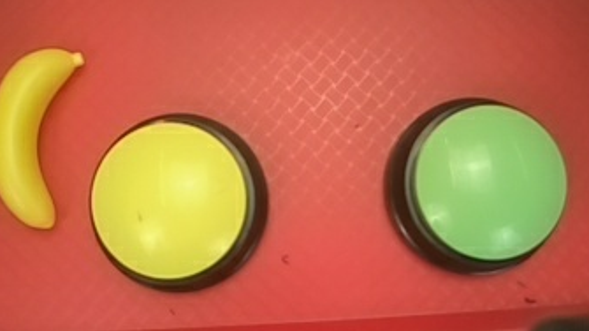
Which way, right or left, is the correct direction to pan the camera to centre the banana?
left
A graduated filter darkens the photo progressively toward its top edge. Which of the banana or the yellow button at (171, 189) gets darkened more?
the banana
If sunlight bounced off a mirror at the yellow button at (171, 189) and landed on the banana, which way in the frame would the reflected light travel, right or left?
left
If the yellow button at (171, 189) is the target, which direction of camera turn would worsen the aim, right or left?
right
